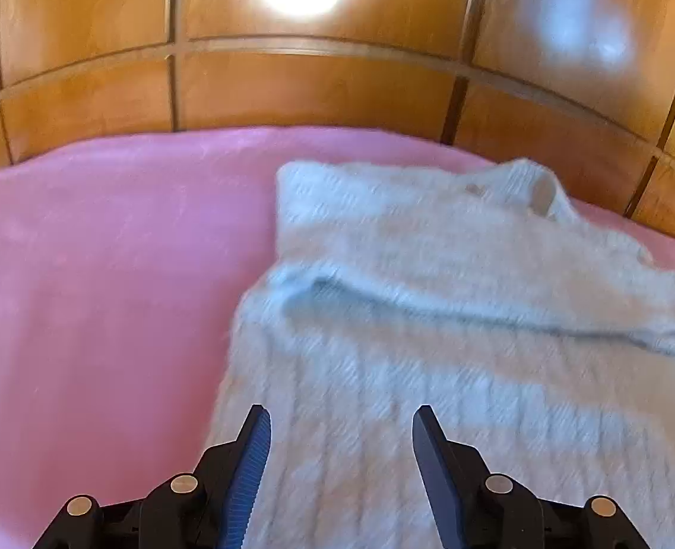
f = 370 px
<question>The wooden panelled wall at x=313, y=82: more than 40 inches from the lens or not? Answer in JSON.</question>
<answer>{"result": false}</answer>
<question>Quick one: depth of the surface at x=241, y=485 in inches? Answer in JSON.</question>
<answer>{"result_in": 3.0}</answer>
<question>Camera-to-surface at x=298, y=196 range in inches? Answer in JSON.</question>
<answer>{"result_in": 11.4}</answer>
<question>The surface at x=368, y=356 and the surface at x=220, y=211: which is further from the camera? Answer in JSON.</question>
<answer>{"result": "surface at x=220, y=211"}</answer>
